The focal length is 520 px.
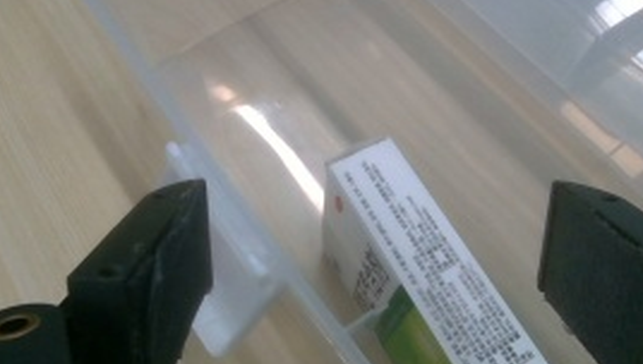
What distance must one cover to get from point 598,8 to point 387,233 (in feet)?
0.99

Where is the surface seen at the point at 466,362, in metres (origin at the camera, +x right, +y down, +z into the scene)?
(0.045, 0.056, 0.161)

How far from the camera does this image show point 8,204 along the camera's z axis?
0.28 meters

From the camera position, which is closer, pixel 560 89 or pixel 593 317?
pixel 593 317

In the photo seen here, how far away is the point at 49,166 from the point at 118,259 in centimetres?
25.9

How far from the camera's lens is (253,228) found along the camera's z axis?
6.90 inches

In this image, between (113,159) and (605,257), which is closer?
(605,257)

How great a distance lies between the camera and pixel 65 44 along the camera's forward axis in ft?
1.11

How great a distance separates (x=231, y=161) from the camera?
30.3 cm

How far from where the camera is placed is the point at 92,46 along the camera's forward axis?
33.7 centimetres

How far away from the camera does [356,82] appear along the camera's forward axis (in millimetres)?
334

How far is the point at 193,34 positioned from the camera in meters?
0.35

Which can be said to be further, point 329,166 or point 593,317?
point 329,166

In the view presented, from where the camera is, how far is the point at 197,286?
0.09 m

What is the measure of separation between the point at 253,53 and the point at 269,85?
2.8 centimetres

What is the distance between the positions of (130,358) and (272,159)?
0.24 m

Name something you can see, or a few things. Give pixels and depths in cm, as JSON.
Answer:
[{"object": "carton", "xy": [421, 286], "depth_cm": 17.3}]

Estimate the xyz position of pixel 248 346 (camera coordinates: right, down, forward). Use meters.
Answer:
(-0.036, 0.080, 0.257)
